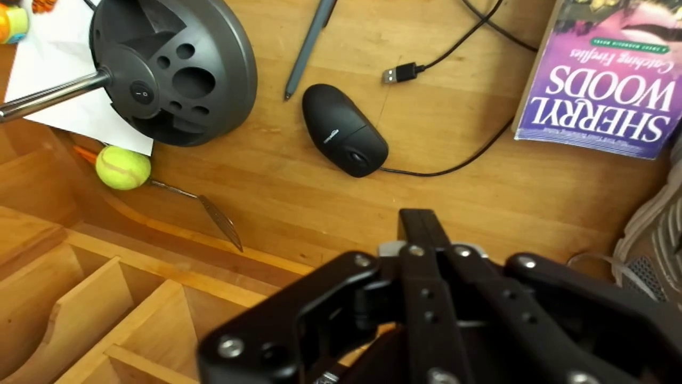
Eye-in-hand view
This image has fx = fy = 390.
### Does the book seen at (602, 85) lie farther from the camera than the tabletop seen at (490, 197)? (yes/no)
no

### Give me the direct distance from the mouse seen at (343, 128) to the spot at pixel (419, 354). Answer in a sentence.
Measured point to point, the mouse seen at (343, 128) and the spot at pixel (419, 354) are 32.0 centimetres apart.

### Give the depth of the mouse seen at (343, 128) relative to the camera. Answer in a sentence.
From the lens, the mouse seen at (343, 128) is about 38.0 centimetres away.

